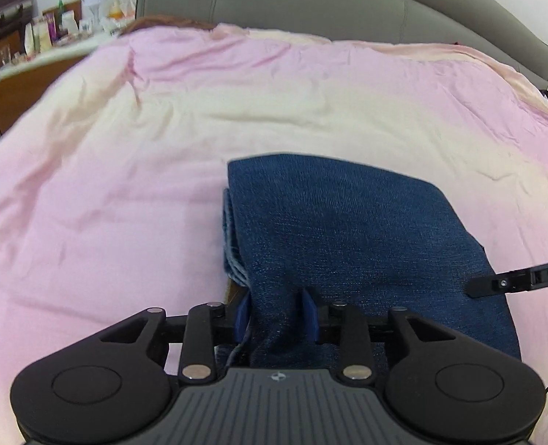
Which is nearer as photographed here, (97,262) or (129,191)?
(97,262)

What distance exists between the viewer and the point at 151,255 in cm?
19.4

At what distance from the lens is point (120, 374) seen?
0.051 m

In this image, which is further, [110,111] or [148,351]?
[110,111]

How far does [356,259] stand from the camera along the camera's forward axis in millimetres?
156

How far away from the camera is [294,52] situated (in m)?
0.493

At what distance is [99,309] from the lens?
0.157 m

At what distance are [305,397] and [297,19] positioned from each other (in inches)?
36.21

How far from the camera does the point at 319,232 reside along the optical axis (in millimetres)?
160

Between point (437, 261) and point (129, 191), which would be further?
point (129, 191)

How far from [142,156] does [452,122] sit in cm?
56.4

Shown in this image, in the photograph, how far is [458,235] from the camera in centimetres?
18.4

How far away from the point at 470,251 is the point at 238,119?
287mm

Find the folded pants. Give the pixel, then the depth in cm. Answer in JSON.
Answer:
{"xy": [350, 232], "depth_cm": 16.5}

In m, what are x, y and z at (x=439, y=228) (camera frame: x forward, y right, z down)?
(0.186, 0.131, 0.004)

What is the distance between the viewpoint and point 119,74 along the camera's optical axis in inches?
13.92

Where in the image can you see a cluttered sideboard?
(38, 38)

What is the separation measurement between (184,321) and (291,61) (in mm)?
514

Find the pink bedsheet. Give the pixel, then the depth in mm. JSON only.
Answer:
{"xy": [112, 184], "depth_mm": 227}

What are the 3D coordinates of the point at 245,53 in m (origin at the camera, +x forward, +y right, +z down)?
(0.455, -0.056, -0.332)
